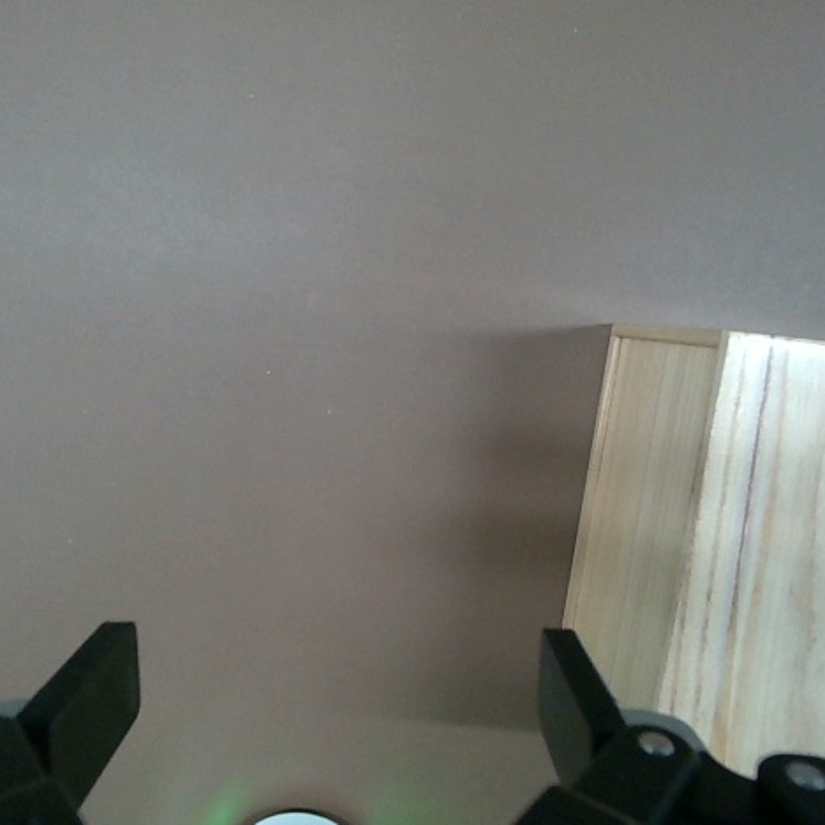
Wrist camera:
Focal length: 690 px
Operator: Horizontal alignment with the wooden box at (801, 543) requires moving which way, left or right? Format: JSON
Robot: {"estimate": "right"}
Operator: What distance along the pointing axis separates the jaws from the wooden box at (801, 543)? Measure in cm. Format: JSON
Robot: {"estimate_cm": 26.8}
